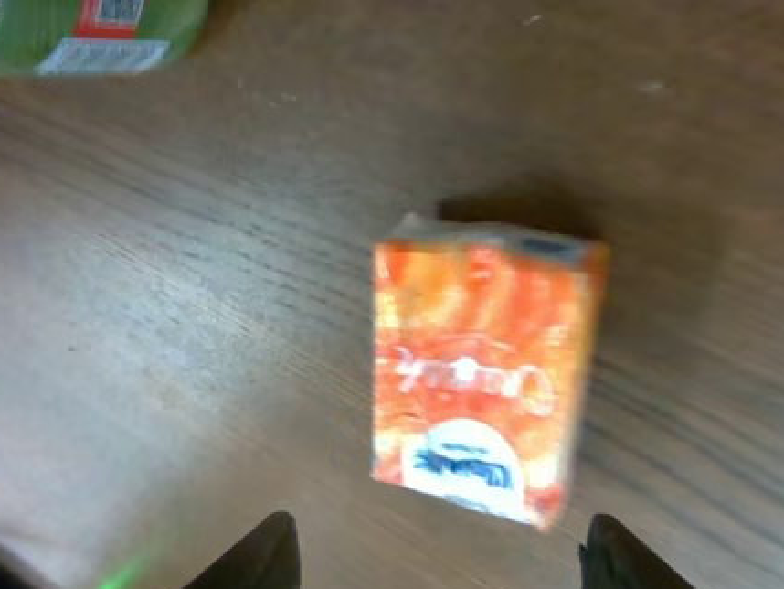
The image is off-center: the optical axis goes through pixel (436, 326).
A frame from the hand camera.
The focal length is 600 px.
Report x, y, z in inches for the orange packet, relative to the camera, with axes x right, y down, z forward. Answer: [0.5, -0.3, 5.2]
